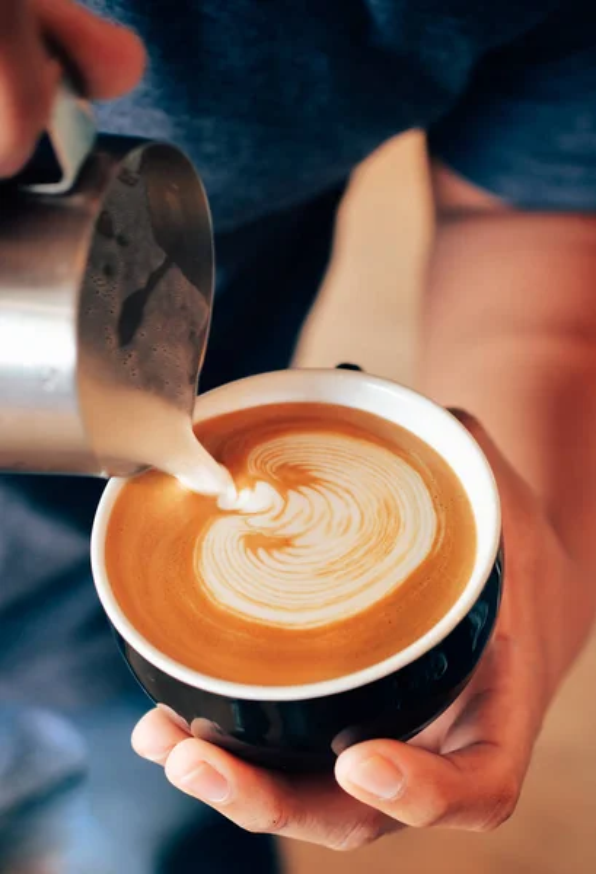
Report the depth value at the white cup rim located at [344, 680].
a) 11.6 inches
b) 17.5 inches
a
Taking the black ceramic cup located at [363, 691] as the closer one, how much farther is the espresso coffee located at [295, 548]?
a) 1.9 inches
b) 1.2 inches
a
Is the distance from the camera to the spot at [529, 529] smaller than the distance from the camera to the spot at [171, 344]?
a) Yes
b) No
b
